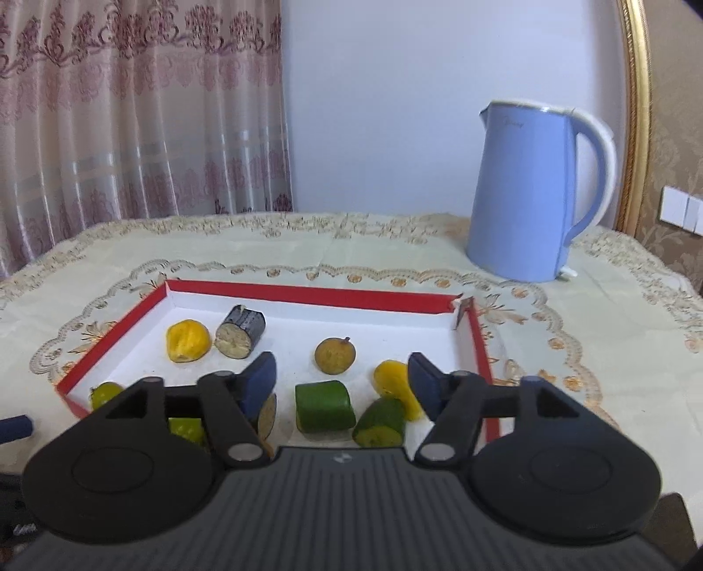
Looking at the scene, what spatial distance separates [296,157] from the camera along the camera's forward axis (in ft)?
4.332

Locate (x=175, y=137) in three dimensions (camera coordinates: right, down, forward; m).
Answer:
(-0.548, -0.468, 0.916)

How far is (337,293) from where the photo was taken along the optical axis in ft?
1.010

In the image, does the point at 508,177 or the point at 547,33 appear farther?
the point at 547,33

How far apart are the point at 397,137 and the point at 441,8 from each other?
1.684 feet

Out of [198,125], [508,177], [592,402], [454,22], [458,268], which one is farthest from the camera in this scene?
[198,125]

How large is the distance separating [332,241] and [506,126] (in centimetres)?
30.7

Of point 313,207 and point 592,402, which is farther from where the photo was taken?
point 313,207

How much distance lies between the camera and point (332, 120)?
3.817 ft

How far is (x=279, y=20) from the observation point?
104.5 cm

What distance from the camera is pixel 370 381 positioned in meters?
0.247

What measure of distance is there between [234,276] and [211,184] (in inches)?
33.62

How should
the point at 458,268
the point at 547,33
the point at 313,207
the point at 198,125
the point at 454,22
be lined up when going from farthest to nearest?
1. the point at 313,207
2. the point at 198,125
3. the point at 454,22
4. the point at 547,33
5. the point at 458,268

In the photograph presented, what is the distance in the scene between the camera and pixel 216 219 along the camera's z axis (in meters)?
0.635

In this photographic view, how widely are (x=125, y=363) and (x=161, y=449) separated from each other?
27.2 centimetres

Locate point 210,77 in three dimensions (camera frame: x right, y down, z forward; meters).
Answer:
(-0.479, -0.735, 0.963)

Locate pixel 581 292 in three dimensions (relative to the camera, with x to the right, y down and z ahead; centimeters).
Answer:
(31.8, 1.9, 35.1)

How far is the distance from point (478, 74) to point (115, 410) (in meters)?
1.132

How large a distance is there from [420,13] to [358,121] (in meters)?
0.478

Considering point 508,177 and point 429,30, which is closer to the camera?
point 508,177

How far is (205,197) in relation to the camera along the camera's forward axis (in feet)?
3.591

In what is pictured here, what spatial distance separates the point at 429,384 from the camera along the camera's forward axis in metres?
0.106

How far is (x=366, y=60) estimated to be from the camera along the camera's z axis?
99.2 cm
